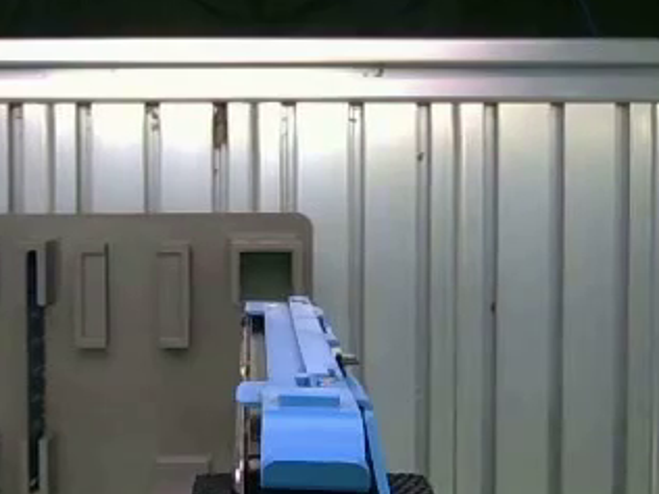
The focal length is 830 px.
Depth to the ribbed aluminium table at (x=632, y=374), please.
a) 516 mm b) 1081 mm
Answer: a) 516 mm
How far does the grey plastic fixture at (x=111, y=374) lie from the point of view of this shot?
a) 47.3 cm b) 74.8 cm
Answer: a) 47.3 cm
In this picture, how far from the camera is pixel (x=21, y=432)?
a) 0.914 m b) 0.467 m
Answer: b) 0.467 m
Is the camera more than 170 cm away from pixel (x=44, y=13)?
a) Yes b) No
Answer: b) No
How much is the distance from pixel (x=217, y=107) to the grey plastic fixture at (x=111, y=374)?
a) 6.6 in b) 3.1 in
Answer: a) 6.6 in
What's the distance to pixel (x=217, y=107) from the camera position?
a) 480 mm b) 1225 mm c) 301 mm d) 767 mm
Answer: a) 480 mm
